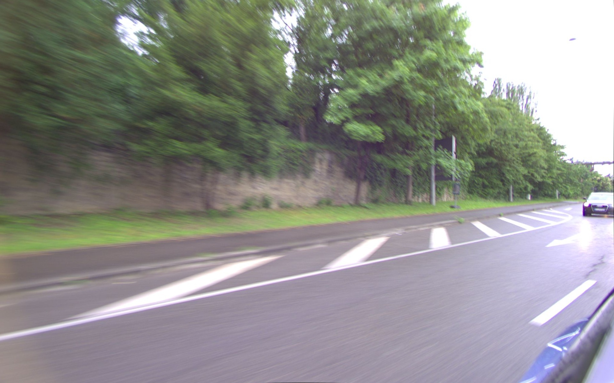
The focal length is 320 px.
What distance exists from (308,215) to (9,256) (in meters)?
10.0

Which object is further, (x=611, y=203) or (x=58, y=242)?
(x=611, y=203)

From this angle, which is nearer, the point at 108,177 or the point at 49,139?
the point at 49,139

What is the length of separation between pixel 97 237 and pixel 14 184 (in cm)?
483

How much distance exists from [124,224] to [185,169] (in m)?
4.35

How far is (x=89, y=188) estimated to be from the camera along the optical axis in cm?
1126

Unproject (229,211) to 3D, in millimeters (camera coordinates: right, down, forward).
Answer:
(-2979, 934, 12809)

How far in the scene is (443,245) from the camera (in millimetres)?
8917

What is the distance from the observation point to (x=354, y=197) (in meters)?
21.8

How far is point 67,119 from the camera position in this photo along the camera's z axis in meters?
9.48

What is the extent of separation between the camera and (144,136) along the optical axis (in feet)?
40.3

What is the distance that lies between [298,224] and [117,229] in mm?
5769

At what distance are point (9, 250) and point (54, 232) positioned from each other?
1.85 meters

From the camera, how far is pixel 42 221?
29.6ft

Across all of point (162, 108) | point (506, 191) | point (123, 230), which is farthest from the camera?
point (506, 191)

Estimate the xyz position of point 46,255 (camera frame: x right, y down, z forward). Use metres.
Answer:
(-5.03, 1.28, 6.24)

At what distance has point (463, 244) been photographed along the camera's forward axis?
9.00 m

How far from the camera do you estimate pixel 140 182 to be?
40.7 feet

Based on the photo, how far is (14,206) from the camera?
9900 mm

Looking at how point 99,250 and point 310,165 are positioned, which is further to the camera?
point 310,165

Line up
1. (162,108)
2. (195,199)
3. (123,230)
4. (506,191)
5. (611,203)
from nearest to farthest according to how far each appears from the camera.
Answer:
(123,230) < (162,108) < (195,199) < (611,203) < (506,191)

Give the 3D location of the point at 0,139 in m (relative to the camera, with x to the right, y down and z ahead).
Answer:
(-9.23, -1.41, 9.68)

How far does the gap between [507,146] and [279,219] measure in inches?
1317
